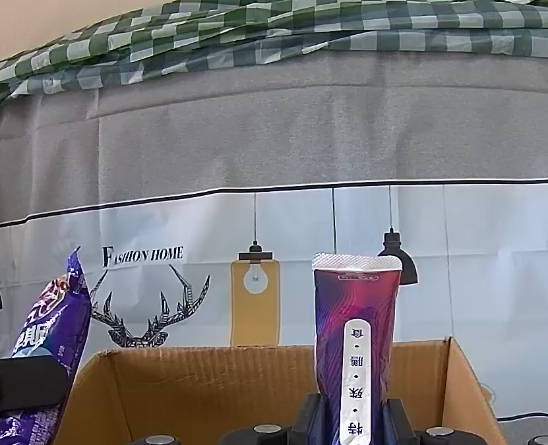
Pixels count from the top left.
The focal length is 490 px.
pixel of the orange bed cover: Not in this picture
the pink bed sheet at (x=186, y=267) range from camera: No pink bed sheet in this image
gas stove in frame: N
pixel (x=523, y=378) distance from viewpoint: 471 millimeters
sensor-to-green checked cloth at (x=360, y=22) distance: 589 millimeters
